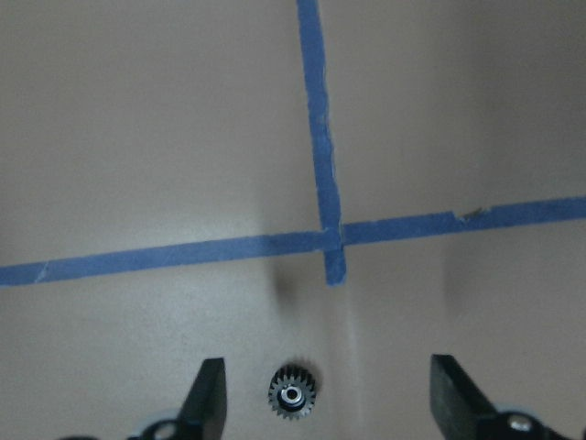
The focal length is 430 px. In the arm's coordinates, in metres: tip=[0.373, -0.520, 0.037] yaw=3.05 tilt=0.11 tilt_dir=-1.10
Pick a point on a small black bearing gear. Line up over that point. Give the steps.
Small black bearing gear: at (291, 389)
Going straight down, the gripper lands at: (325, 341)
Error right in the image ≈ -0.016 m
Error up in the image ≈ -0.021 m
Image right, in the arm's axes = (cos(yaw), sin(yaw)) = (cos(3.05), sin(3.05)) = (-0.996, 0.091)
Image up, in the arm's axes = (-sin(yaw), cos(yaw)) = (-0.091, -0.996)
Move = error right · image right + error up · image up = -0.016 · (-0.996, 0.091) + (-0.021) · (-0.091, -0.996) = (0.018, 0.019) m
New position = tip + move = (0.373, -0.520) + (0.018, 0.019) = (0.391, -0.501) m
Length of the move = √(0.018² + 0.019²) = 0.026 m
Lined up to begin with (within 0.02 m)? 0.026 ≥ 0.02, so no
